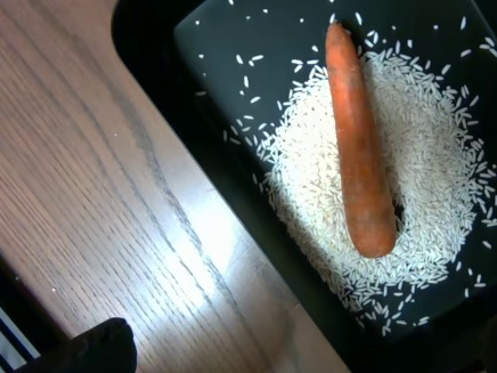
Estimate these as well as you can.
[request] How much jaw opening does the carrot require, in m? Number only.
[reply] 0.023
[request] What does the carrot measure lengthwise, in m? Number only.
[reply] 0.130
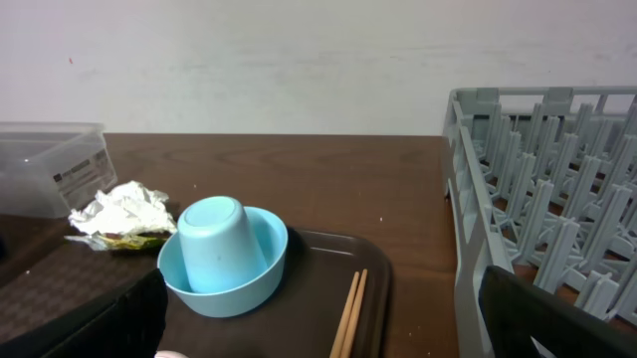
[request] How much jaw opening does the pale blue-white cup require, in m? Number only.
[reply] 0.061
